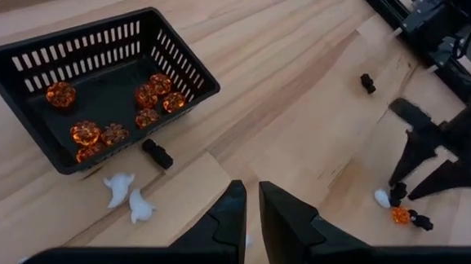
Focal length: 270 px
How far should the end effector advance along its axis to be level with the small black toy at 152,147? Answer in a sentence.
The axial distance from the jaws to the small black toy at 152,147 is 14.4 centimeters.
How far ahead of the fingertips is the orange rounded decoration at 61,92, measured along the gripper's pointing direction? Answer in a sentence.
The gripper's remaining advance to be level with the orange rounded decoration at 61,92 is 14.7 centimeters.
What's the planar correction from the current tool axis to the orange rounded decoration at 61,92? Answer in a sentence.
The in-plane displacement from the gripper axis to the orange rounded decoration at 61,92 amounts to 16.8 centimeters to the left and 2.2 centimeters up.
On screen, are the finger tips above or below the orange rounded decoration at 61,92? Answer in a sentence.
In the picture, the finger tips are below the orange rounded decoration at 61,92.
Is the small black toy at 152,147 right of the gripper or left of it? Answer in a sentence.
With respect to the fingers, the small black toy at 152,147 is located on the left.
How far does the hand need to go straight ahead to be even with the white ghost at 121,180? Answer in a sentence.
Looking down the gripper's axis, the fingertips are behind the white ghost at 121,180 by 11.4 centimeters.
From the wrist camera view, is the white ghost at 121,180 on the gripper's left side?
yes
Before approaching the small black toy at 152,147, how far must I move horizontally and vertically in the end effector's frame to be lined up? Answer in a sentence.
To center the small black toy at 152,147 on the tool axis, the gripper moves 8.9 centimeters to the left and 3.1 centimeters down.
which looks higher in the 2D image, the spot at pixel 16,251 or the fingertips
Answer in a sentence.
The fingertips are higher in the 2D image.
